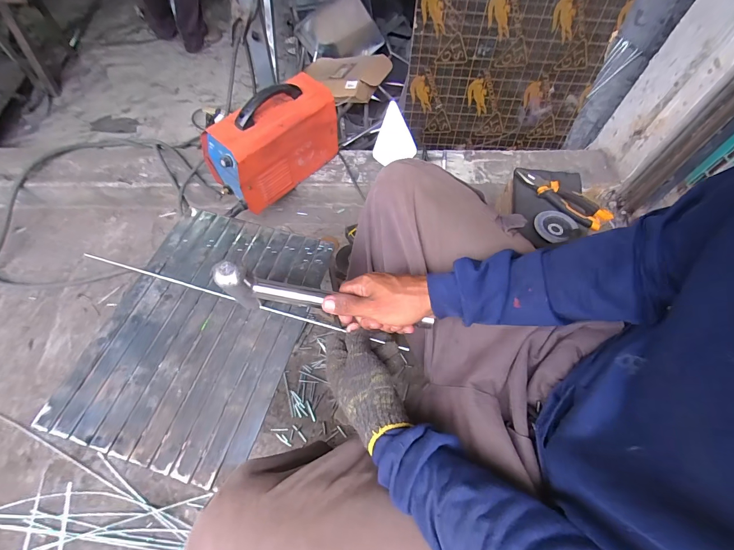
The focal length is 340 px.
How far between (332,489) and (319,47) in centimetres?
174.4

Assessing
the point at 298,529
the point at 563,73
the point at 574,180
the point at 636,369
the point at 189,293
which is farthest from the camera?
the point at 563,73

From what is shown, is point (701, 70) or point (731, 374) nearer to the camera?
point (731, 374)

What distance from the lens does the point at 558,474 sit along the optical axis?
297 mm

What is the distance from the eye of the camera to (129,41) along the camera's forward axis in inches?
73.89

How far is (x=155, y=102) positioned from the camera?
169.0 cm

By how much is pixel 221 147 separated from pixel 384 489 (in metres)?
0.765

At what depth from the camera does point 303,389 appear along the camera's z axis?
79.6 centimetres

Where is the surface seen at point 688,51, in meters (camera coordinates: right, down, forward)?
(0.750, -0.521, 0.788)

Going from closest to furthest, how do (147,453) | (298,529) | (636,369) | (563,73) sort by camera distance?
(298,529)
(636,369)
(147,453)
(563,73)

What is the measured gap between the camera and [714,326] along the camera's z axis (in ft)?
0.717

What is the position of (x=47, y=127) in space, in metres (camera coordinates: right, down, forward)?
(-1.402, -0.648, 1.488)

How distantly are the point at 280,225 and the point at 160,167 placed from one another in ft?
1.185

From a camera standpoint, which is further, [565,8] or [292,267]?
[565,8]

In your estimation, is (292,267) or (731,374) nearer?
(731,374)

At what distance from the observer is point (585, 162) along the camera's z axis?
105.3 centimetres

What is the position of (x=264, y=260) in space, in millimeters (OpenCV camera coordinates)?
(-153, -21, 506)

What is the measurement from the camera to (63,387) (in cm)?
40.9

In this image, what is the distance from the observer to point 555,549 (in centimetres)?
24.8

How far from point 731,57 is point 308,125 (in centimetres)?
92.1

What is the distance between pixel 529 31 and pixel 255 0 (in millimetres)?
718

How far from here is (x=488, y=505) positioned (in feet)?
0.905

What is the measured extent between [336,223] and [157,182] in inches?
20.06
